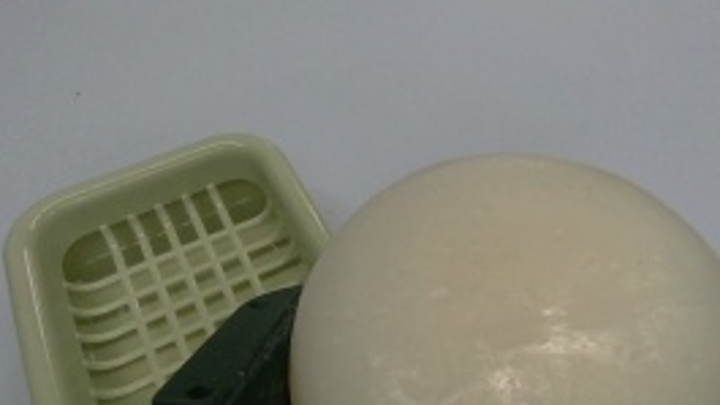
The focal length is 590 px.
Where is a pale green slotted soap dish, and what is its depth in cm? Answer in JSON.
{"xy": [191, 232], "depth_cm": 19.6}
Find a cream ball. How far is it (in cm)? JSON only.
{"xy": [525, 362], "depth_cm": 6.8}
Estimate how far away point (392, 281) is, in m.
0.08
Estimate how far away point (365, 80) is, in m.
0.26
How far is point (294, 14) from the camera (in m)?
0.28
